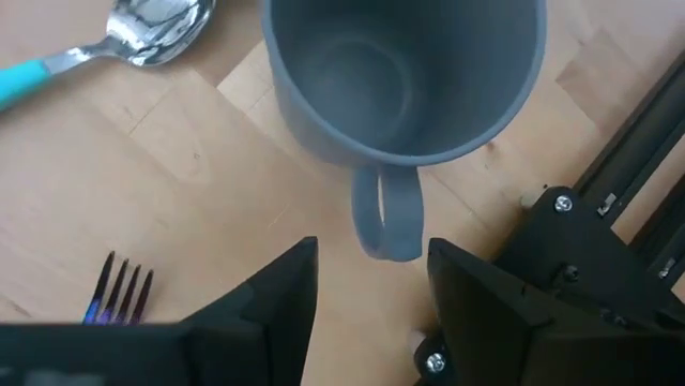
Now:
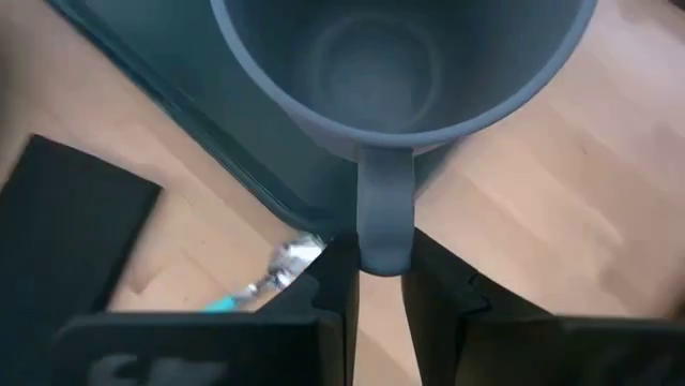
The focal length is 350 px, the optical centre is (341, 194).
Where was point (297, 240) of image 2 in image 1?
out of view
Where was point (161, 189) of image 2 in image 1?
out of view
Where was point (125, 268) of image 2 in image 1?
out of view
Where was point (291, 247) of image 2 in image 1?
out of view
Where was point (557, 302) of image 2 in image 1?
hidden
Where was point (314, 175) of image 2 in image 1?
out of view
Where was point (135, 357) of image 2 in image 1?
on the gripper
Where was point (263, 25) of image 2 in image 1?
on the gripper
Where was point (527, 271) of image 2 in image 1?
hidden
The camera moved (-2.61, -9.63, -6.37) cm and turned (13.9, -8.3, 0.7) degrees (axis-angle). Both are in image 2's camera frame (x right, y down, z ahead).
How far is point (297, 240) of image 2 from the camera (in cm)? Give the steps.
In image 1: out of view, so can't triangulate
Estimated depth ≈ 25.2 cm
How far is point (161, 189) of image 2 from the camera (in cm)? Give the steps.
In image 1: out of view, so can't triangulate
Estimated depth ≈ 26.8 cm
